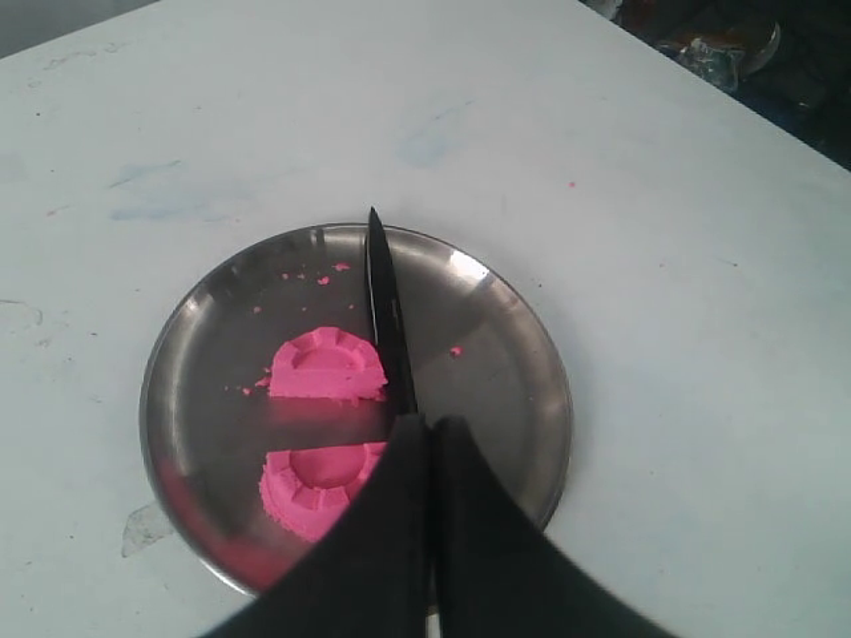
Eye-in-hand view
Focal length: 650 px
**Question:** Which way should I jog the tool to line it up with the blade, left or right?
**Answer:** left

**Question:** Sideways adjustment for the plate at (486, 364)?
**Answer:** right 4.1 centimetres

**Question:** How far in the gripper's pointing direction does the blade lie beyond the fingertips?
**Answer:** 30.7 centimetres

